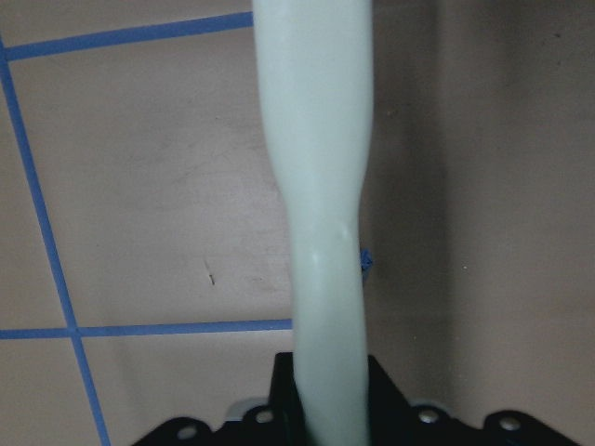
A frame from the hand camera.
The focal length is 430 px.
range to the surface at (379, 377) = 13.8 cm
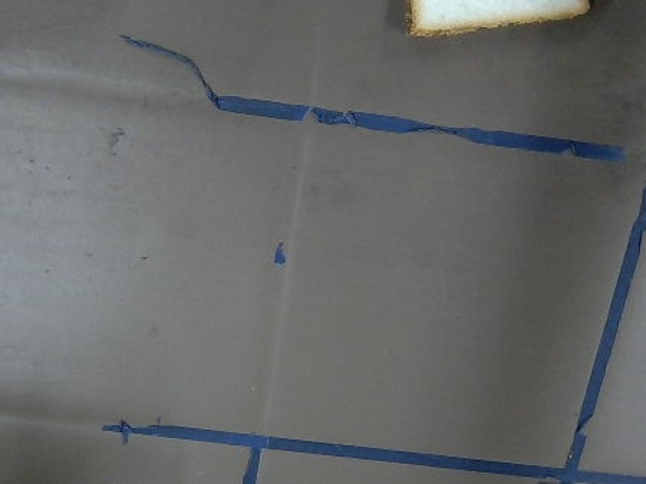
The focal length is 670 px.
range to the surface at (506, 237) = 46.4 cm
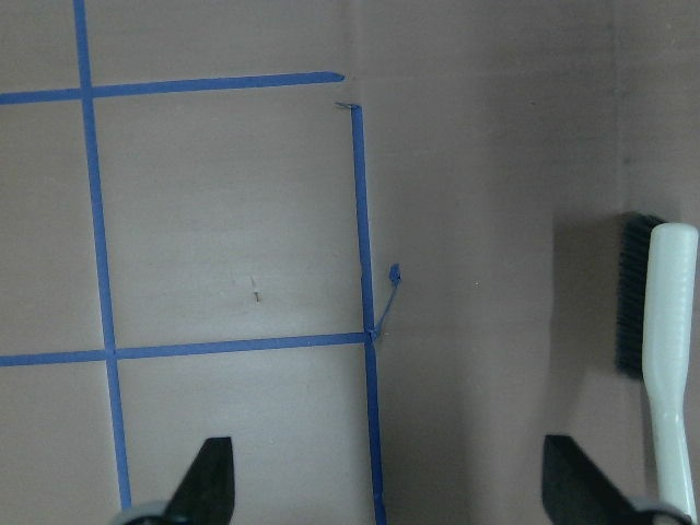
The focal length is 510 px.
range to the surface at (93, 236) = 46.3 cm
